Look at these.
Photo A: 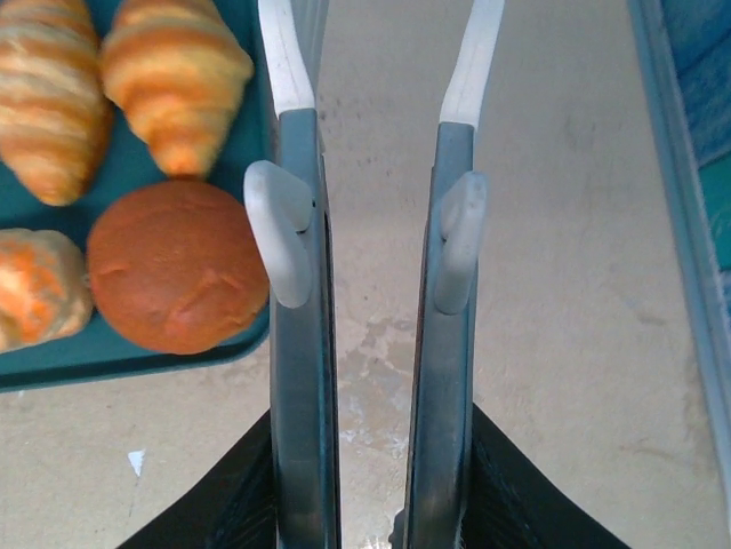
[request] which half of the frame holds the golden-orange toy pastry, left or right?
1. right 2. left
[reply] 2
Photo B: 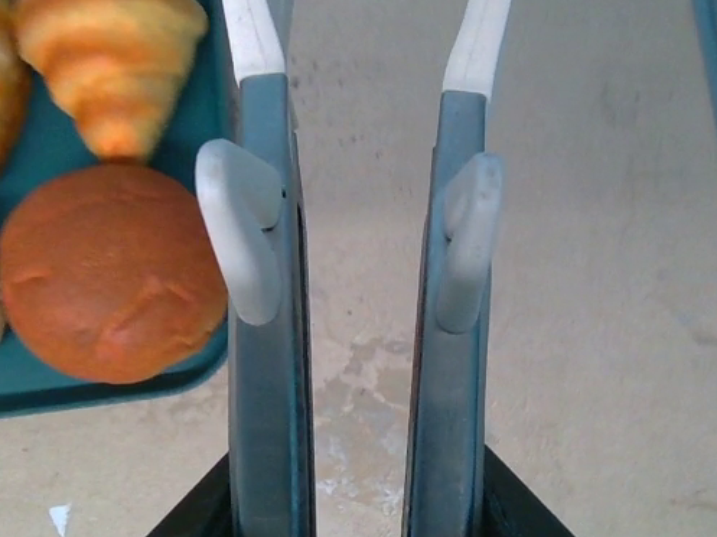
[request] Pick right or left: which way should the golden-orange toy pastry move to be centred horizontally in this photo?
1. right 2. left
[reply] 1
